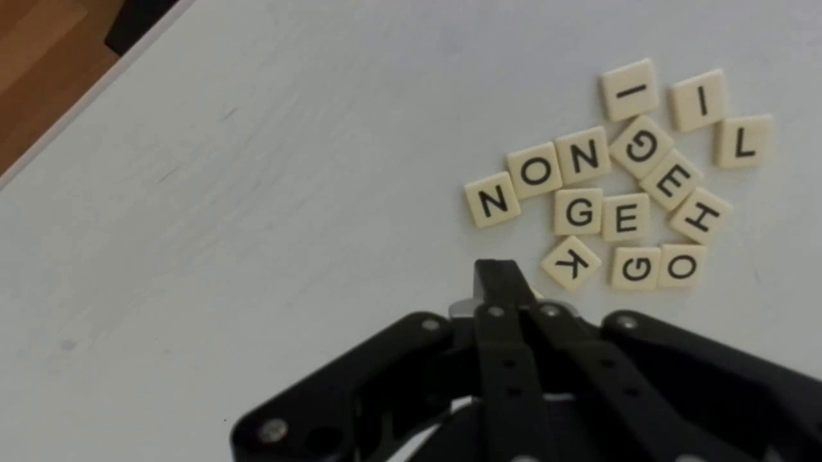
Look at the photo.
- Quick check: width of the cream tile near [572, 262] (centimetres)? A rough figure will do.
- 2cm.
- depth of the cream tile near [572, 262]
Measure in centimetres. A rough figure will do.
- 20cm.
